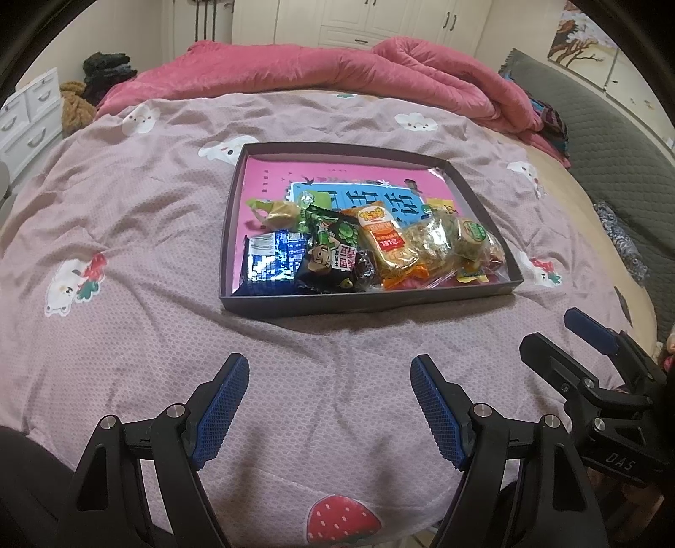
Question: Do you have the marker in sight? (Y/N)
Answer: N.

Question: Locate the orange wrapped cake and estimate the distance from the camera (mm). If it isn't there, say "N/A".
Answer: column 386, row 243, 228 mm

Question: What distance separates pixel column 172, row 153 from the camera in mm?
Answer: 290

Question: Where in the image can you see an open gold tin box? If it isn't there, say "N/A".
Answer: N/A

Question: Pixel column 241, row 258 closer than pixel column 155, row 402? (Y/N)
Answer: N.

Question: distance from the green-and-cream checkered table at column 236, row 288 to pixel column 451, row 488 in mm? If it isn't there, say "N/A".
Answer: N/A

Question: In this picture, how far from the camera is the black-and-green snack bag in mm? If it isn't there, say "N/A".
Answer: 186

